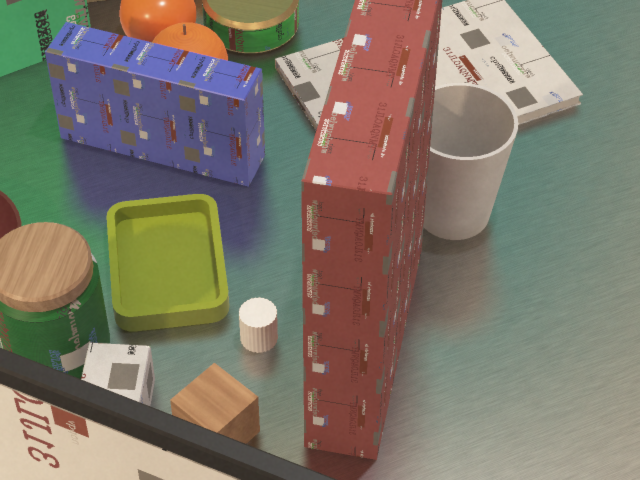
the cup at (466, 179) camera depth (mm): 1080
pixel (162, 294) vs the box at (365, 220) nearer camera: box at (365, 220)
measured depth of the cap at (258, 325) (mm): 1052
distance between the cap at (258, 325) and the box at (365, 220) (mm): 244
